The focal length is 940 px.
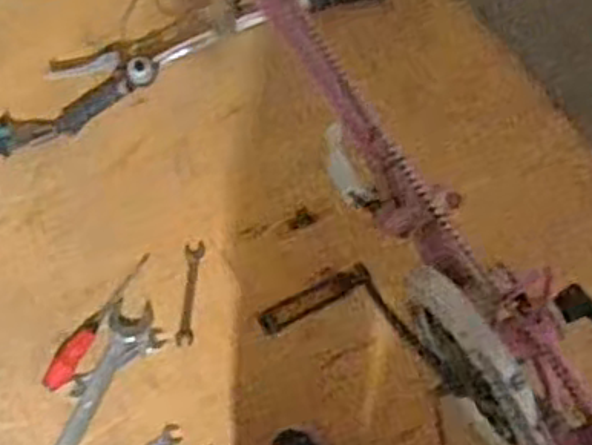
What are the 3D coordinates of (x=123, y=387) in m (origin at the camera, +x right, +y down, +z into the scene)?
(-0.230, 0.220, 1.243)

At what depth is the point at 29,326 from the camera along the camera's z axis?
1.257 m

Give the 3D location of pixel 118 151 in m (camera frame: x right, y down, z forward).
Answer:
(-0.252, -0.101, 1.327)

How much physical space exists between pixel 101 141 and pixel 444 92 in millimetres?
496

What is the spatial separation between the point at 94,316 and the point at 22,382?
0.128 meters

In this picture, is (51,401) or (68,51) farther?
(68,51)

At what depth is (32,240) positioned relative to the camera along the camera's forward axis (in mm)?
1287

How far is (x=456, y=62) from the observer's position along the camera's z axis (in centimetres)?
135.1

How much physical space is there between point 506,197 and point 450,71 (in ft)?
0.647

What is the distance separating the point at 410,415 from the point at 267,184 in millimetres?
367

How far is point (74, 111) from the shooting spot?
134.9 cm

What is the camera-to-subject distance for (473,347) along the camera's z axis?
0.741 meters

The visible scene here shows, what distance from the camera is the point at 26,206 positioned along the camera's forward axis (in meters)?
1.303

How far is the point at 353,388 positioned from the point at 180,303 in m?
0.259

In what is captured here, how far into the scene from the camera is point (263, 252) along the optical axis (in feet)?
4.244

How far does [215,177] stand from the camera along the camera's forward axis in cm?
131.6

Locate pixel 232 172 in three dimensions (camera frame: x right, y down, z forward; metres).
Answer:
(-0.089, -0.070, 1.316)

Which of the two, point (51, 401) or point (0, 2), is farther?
point (0, 2)

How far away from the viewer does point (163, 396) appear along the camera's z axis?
4.062 ft

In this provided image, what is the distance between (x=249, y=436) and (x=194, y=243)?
0.893 feet
